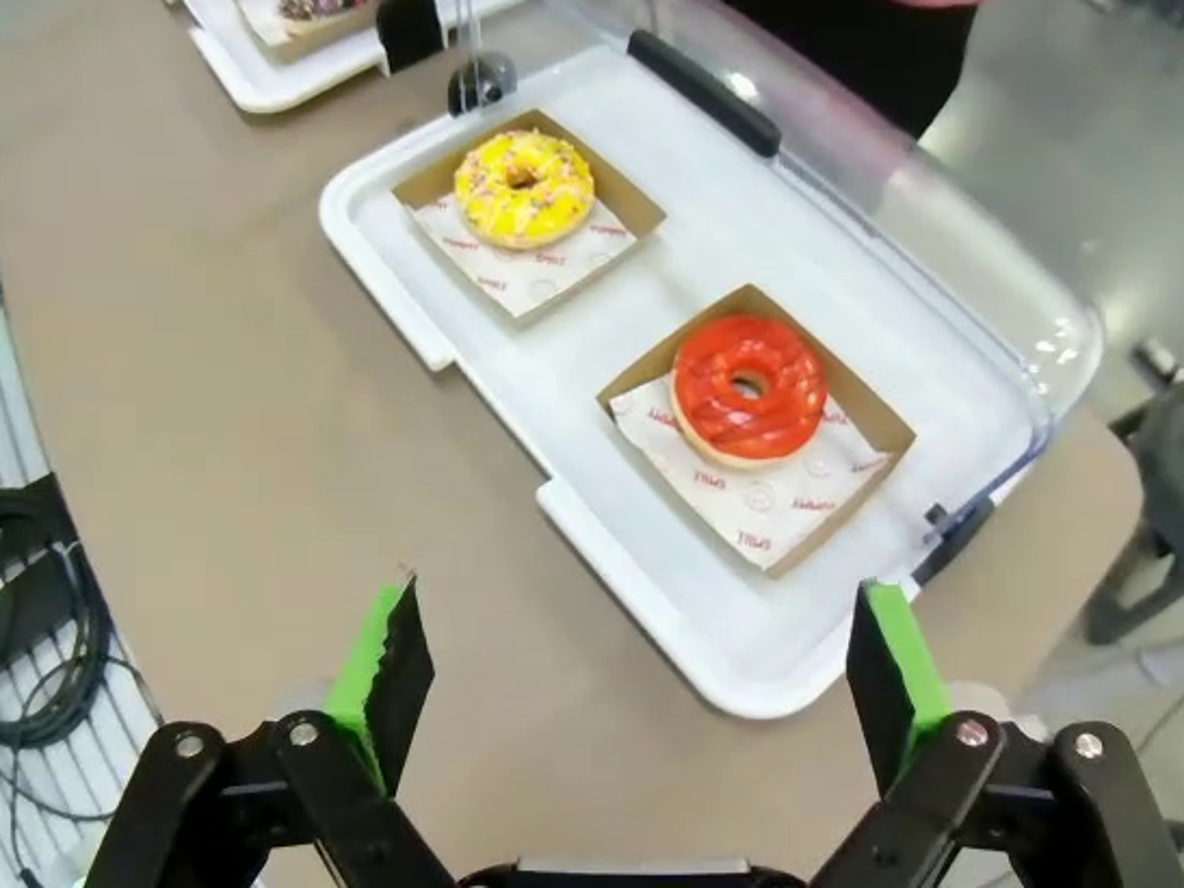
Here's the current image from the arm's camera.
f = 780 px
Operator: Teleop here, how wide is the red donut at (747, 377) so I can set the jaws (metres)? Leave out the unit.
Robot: 0.091
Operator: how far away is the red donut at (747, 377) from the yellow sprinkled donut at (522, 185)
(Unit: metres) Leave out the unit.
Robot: 0.212
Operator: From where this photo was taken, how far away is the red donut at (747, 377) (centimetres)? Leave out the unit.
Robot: 45.8
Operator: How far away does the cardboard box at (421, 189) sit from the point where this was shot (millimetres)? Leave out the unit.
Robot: 524
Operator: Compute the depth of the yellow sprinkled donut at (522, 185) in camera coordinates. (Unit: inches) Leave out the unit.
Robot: 21.0
